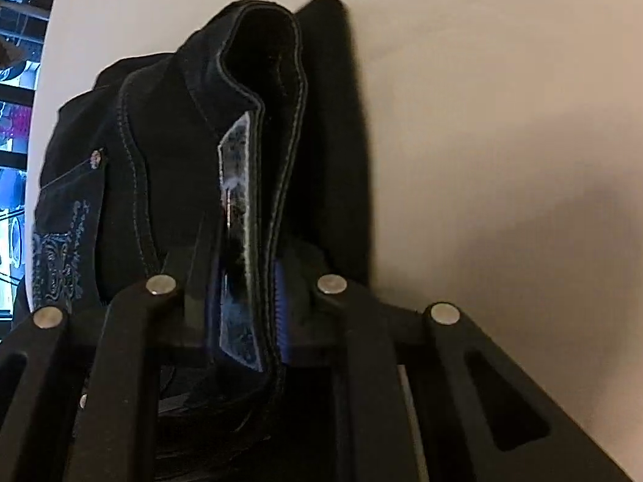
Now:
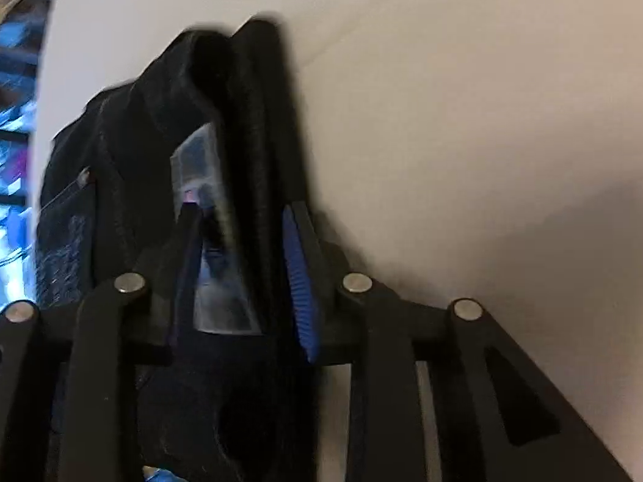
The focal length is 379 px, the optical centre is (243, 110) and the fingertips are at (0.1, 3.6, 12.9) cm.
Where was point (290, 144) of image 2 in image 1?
[350, 144]
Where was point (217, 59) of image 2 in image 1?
[270, 39]
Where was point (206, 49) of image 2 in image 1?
[256, 27]
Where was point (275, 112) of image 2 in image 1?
[330, 107]
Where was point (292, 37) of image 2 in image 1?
[355, 26]
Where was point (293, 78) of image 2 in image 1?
[358, 70]
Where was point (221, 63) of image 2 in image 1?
[275, 44]
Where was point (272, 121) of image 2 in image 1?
[323, 118]
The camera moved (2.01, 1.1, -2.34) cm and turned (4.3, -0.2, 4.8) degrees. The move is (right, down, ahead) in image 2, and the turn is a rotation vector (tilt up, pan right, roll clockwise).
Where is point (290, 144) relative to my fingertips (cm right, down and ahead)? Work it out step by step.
Same point in image 1: (350, 144)
Lens distortion: small
With the camera's turn undone = (350, 144) rotated by (-4.3, 0.2, -4.8) degrees = (356, 164)
Shift in x = 356 - 290 = 66 px
Pixels from centre = 356 - 243 = 113 px
Depth = (focal length * move right - pixels from centre * move ahead) / shift = (379 * 2.01 - 113 * (-2.34)) / 66 = (761.79 - (-264.42)) / 66 = 1026.21 / 66 = 15.5 cm
Right of the camera = (x - centre x) * depth / focal length = (290 - 243) * 15.5 / 379 = 1.9 cm
Down from the camera = (y - centre y) * depth / focal length = (144 - 110) * 15.5 / 379 = 1.4 cm
From the fingertips = (right, down, depth) - fingertips = (1.9, 1.4, 15.5) - (0.1, 3.6, 12.9) = (1.8, -2.2, 2.6) cm
Between the fingers? no
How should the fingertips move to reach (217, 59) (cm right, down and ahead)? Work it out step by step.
Same point in image 1: (270, 39)
Lens distortion: small
With the camera's turn undone = (270, 39) rotated by (-4.3, 0.2, -4.8) degrees = (266, 66)
Shift in x = 266 - 217 = 49 px
Pixels from centre = 266 - 243 = 23 px
Depth = (focal length * move right - pixels from centre * move ahead) / shift = (379 * 2.01 - 23 * (-2.34)) / 49 = (761.79 - (-53.82)) / 49 = 815.61 / 49 = 16.6 cm
Right of the camera = (x - centre x) * depth / focal length = (217 - 243) * 16.6 / 379 = -1.1 cm
Down from the camera = (y - centre y) * depth / focal length = (59 - 110) * 16.6 / 379 = -2.2 cm
From the fingertips = (right, down, depth) - fingertips = (-1.1, -2.2, 16.6) - (0.1, 3.6, 12.9) = (-1.2, -5.8, 3.7) cm
Between the fingers? no
